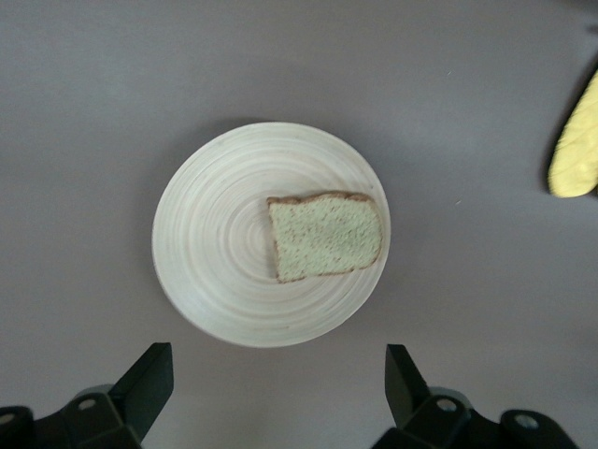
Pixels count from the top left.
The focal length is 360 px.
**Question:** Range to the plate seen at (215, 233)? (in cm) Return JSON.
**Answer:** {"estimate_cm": 47}

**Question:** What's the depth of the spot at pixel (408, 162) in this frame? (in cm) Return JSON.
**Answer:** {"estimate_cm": 51}

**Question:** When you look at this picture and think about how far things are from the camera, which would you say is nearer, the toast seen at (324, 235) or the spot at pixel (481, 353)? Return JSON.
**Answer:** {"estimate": "toast seen at (324, 235)"}

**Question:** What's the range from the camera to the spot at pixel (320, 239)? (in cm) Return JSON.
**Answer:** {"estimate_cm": 48}

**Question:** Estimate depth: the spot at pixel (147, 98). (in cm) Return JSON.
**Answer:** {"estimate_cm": 41}

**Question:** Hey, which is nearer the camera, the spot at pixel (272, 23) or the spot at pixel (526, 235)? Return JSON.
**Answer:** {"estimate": "spot at pixel (272, 23)"}

